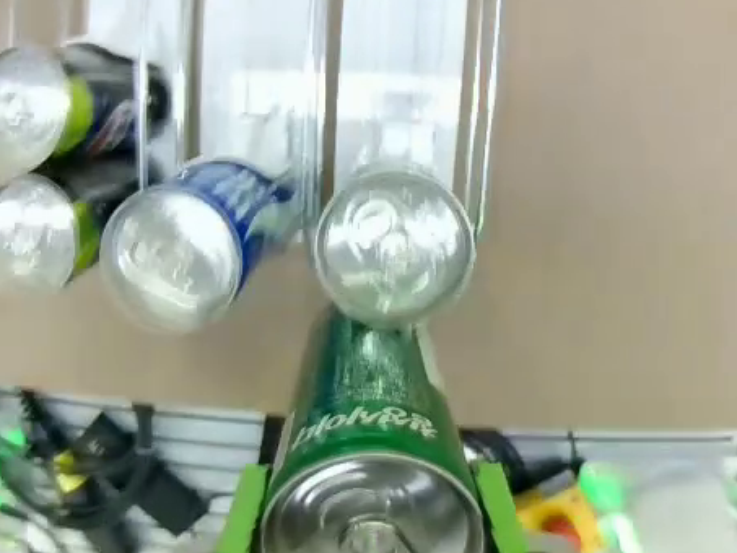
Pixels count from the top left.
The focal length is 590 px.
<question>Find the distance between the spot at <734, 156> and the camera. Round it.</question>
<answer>approx. 0.31m</answer>
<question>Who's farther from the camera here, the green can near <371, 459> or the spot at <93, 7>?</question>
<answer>the spot at <93, 7></answer>
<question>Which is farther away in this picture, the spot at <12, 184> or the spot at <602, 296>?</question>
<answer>the spot at <602, 296></answer>
